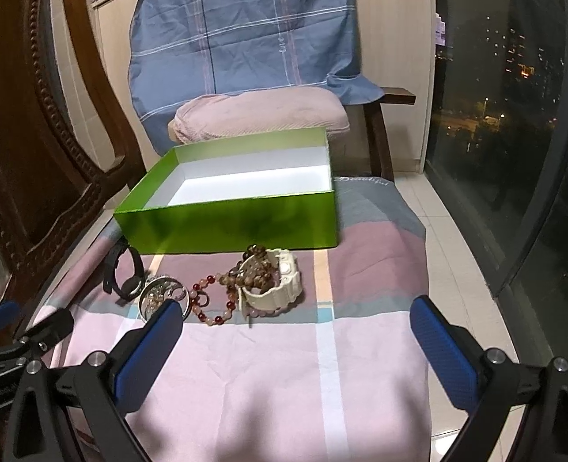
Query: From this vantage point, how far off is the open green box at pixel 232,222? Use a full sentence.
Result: The camera sees the open green box at pixel 232,222 at a depth of 284 mm.
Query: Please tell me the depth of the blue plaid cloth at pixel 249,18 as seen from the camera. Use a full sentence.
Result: Measured from the camera, the blue plaid cloth at pixel 249,18 is 803 mm away.
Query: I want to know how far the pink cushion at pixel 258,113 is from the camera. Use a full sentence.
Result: Looking through the camera, the pink cushion at pixel 258,113 is about 507 mm away.
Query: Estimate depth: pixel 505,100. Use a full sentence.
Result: The distance between the lens and pixel 505,100 is 551 mm.
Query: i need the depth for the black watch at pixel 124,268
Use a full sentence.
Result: Measured from the camera, the black watch at pixel 124,268 is 318 mm away.
